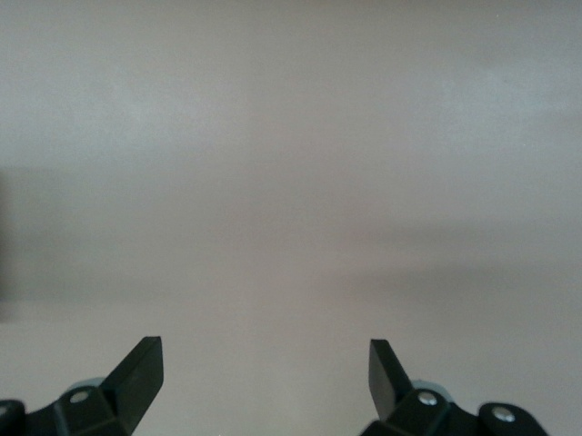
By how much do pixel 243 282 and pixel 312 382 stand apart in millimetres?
213

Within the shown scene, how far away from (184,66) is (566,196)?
0.619 m

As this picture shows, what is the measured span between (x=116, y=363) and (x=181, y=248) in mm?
234

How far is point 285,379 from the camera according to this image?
0.595 meters

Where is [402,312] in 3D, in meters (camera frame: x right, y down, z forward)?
(0.179, 0.154, 0.576)

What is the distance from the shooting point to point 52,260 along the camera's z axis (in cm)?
55.8

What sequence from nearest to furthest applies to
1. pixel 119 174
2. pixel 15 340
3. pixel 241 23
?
pixel 241 23, pixel 119 174, pixel 15 340

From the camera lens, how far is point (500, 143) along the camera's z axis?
0.532 meters

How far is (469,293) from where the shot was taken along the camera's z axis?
1.877ft

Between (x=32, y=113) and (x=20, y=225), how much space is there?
0.573ft

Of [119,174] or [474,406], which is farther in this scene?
[474,406]

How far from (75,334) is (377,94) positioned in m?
0.619

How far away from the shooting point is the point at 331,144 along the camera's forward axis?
53.2 centimetres

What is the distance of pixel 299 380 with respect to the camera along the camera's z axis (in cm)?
59.5

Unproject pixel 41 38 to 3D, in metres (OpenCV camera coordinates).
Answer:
(-0.363, -0.261, 0.503)

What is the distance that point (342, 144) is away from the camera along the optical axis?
0.532 m

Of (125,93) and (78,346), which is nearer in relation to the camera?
(125,93)

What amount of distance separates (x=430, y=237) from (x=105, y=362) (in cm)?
57.7

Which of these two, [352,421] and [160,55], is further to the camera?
[352,421]

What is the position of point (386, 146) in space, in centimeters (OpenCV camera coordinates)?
(14.2, -11.0, 53.2)

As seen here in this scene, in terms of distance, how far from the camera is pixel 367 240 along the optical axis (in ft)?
1.824

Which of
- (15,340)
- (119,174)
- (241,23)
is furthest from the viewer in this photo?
(15,340)

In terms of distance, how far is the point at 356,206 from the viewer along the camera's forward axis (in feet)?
1.795
